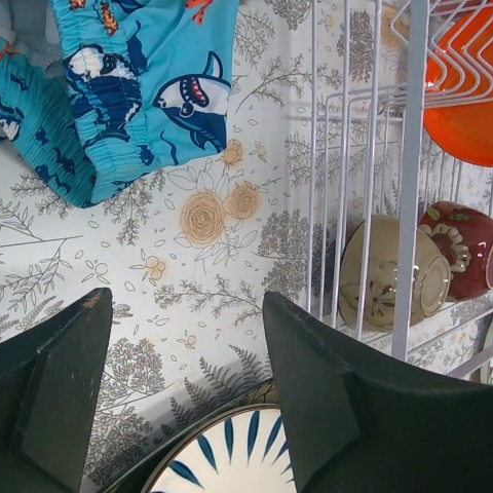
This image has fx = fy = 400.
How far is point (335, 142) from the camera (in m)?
0.369
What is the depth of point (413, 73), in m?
0.232
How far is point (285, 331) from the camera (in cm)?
11.6
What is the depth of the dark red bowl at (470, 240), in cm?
40.8
